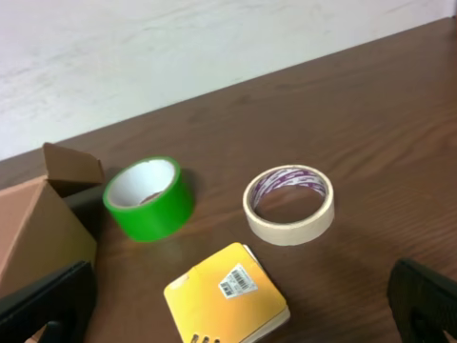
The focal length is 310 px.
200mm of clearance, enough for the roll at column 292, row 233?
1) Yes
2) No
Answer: 1
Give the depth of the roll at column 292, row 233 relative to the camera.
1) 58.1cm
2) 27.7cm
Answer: 2
